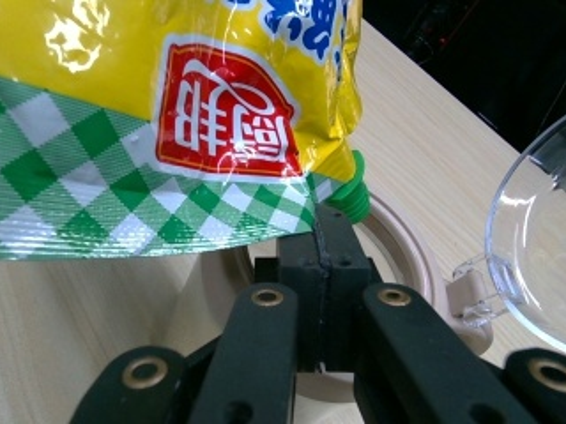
between the surface at (310, 269) and the surface at (538, 170) which is further from camera
a: the surface at (310, 269)
b: the surface at (538, 170)
Answer: b
the depth at the surface at (262, 161)?
a: 13.4 cm
b: 18.8 cm
c: 9.5 cm
Answer: c
Which is farther out, the surface at (133, 324) or the surface at (379, 133)?
a: the surface at (379, 133)
b: the surface at (133, 324)
Answer: a
